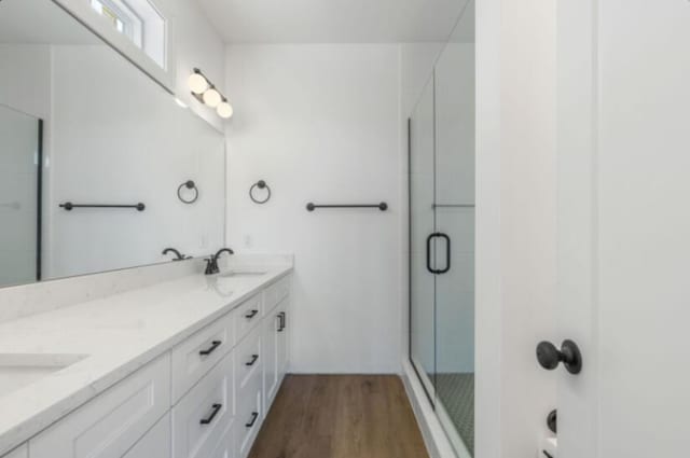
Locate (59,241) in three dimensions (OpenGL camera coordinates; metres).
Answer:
(-1.09, -0.05, -1.16)

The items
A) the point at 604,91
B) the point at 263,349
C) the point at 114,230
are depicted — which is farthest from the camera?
the point at 263,349

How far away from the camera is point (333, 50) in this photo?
2461 millimetres

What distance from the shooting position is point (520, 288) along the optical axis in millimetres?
792

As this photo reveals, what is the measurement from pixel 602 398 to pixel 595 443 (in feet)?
0.29

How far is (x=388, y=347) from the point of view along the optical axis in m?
2.44

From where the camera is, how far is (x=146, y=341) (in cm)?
76

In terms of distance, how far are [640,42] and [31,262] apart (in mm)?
1670

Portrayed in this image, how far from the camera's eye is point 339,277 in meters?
2.46

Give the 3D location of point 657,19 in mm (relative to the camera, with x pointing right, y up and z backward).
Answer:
(416, 279, -405)

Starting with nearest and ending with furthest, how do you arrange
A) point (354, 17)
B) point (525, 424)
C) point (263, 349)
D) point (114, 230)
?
point (525, 424) → point (114, 230) → point (263, 349) → point (354, 17)

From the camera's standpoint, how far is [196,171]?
83.4 inches

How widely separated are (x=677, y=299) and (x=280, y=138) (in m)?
2.43

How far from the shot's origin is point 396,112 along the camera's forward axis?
247 centimetres

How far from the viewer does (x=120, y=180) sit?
1.44m

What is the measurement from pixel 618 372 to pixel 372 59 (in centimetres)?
256

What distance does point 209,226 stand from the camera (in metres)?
2.26

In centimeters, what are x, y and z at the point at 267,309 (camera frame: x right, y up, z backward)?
(-46, -49, -182)

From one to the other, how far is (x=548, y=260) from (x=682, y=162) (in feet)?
1.54

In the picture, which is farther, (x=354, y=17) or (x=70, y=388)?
(x=354, y=17)

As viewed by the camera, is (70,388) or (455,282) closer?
(70,388)

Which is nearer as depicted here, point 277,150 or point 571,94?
point 571,94

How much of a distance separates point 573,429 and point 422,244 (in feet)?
5.26
